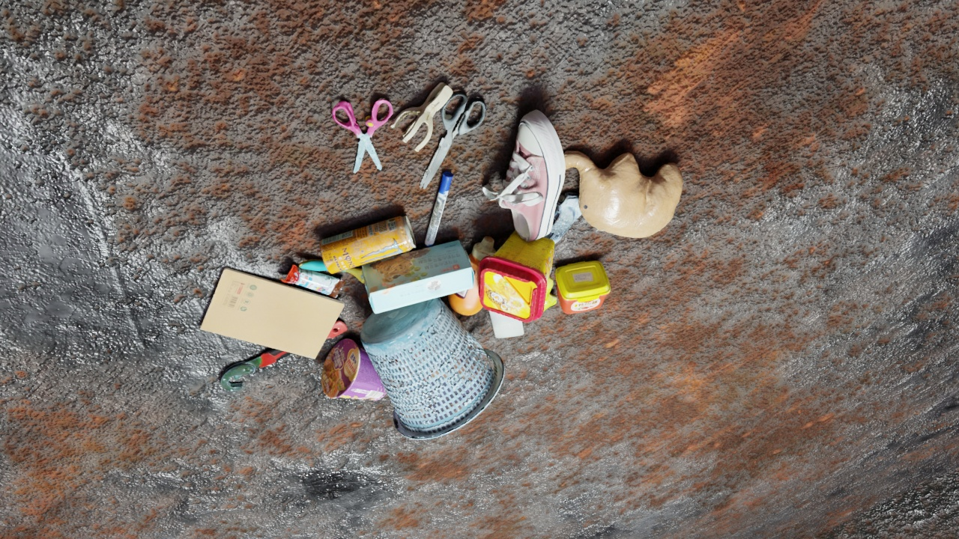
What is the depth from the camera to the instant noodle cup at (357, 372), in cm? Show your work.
Opposite edges: (321, 383), (382, 383)
Actual size across the line of sight ≈ 11.4 cm
Apparent size = 382 - 321 = 61 px
Focal length ≈ 690 px
Depth = focal length * actual size / apparent size = 690 * 11.4 / 61 = 129.0 cm
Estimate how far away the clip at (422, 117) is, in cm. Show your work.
Opposite edges: (447, 85), (402, 141)
Actual size across the line of sight ≈ 10.2 cm
Apparent size = sqrt((447 - 402)^2 + (141 - 85)^2) = 72 px
Depth = focal length * actual size / apparent size = 690 * 10.2 / 72 = 97.7 cm
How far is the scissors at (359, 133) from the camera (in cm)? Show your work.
Opposite edges: (380, 98), (380, 170)
Actual size across the line of sight ≈ 10.4 cm
Apparent size = 170 - 98 = 72 px
Depth = focal length * actual size / apparent size = 690 * 10.4 / 72 = 99.7 cm
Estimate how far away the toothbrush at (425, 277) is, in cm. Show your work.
Opposite edges: (422, 248), (422, 301)
Actual size across the line of sight ≈ 9.2 cm
Apparent size = 301 - 248 = 53 px
Depth = focal length * actual size / apparent size = 690 * 9.2 / 53 = 119.8 cm
